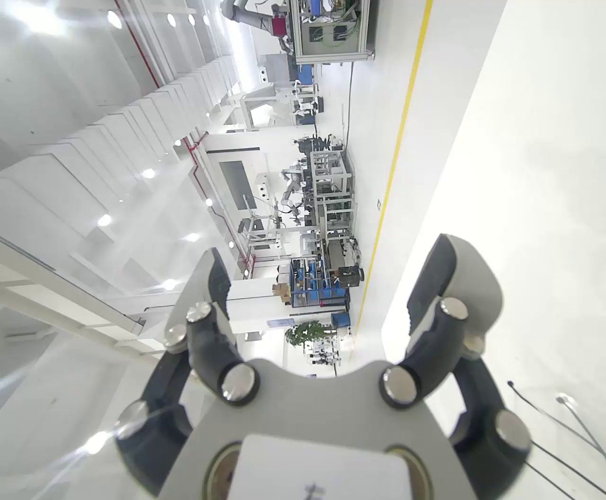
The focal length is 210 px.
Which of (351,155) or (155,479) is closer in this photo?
(155,479)

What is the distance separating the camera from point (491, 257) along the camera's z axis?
10.88 inches

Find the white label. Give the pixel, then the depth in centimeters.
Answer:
[321,466], 4.2 centimeters

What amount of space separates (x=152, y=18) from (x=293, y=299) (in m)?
6.46

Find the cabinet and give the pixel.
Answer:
[331,28]

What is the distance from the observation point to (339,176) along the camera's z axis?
3832 millimetres

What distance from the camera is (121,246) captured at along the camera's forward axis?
3.95m

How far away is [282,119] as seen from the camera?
6.17 metres

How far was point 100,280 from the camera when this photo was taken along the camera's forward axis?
150.44 inches

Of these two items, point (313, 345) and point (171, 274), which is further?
point (313, 345)

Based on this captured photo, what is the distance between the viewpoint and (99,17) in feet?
11.48

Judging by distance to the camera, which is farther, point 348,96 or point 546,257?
point 348,96

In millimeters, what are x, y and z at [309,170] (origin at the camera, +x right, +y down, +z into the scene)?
(-218, -1226, 4067)

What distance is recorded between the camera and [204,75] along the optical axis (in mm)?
4938

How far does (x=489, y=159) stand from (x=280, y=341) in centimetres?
752.7

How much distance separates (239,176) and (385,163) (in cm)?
555.3

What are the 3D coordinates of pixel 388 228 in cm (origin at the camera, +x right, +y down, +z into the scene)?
(79.6, -6.5, 250.2)

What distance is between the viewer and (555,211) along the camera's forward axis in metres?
0.20

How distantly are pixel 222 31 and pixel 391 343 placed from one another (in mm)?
7460
